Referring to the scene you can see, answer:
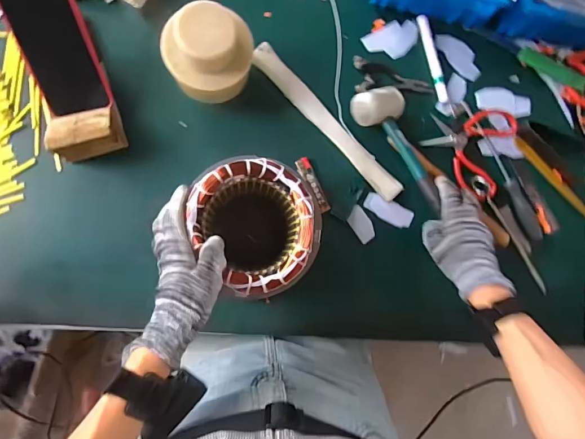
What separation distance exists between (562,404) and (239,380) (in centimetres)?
32.9

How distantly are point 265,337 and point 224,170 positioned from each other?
30.0 cm

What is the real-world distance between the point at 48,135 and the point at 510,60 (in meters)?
0.706

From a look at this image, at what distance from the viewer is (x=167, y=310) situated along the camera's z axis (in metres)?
0.349

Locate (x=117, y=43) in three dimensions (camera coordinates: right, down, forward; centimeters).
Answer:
(-25.2, -25.4, 54.4)

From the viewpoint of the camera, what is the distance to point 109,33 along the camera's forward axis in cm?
54.3

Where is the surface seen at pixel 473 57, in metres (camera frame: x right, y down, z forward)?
(0.298, -0.267, 0.622)

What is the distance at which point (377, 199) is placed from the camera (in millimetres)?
589

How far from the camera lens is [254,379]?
1.478 feet

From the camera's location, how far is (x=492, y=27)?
0.609 m

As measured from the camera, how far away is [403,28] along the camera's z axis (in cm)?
61.2

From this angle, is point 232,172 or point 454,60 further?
point 454,60

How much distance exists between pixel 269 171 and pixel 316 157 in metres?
0.207

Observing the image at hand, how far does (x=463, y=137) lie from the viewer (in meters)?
0.588

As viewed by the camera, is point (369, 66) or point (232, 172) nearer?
point (232, 172)

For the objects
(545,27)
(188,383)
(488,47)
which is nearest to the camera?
(188,383)

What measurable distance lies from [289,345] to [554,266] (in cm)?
45.2

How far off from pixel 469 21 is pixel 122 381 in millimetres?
680

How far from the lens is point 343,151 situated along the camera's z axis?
0.571 m

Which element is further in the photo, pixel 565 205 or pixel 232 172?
pixel 565 205

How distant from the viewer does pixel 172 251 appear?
370 millimetres

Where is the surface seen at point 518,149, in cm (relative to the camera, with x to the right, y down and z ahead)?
(37.3, -11.5, 62.5)

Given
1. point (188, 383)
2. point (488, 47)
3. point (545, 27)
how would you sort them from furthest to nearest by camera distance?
1. point (488, 47)
2. point (545, 27)
3. point (188, 383)
